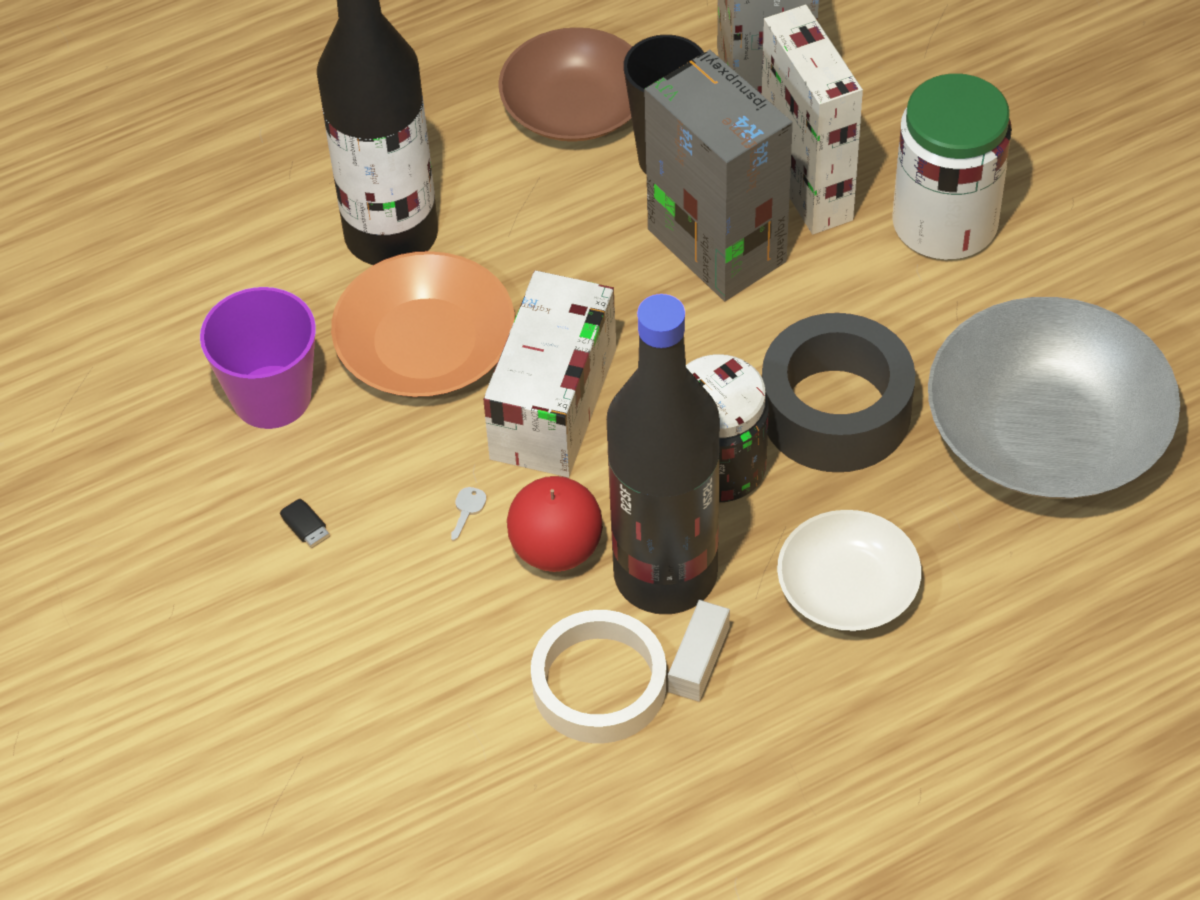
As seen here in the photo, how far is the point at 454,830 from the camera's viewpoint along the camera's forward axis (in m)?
1.82

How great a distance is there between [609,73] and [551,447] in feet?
1.32

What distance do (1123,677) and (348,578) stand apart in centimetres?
55.8

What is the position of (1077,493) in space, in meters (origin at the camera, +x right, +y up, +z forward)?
(0.342, -0.031, 1.915)

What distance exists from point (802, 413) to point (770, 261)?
0.18 m

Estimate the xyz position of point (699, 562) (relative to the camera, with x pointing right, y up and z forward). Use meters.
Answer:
(0.070, -0.079, 1.877)

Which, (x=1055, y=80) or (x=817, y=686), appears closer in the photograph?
(x=817, y=686)

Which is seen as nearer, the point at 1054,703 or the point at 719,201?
the point at 1054,703

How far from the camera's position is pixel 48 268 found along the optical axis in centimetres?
212.1

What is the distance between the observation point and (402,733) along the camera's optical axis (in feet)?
6.13

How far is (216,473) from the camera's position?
6.565ft

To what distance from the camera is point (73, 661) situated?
1909mm

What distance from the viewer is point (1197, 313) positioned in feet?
6.76

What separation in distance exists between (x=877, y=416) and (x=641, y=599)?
22.2 centimetres

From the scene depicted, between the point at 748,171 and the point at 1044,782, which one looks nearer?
the point at 1044,782

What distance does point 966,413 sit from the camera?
1999 millimetres

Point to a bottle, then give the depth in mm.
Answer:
(663,471), 1771 mm

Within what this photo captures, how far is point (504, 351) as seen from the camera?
1.96 metres
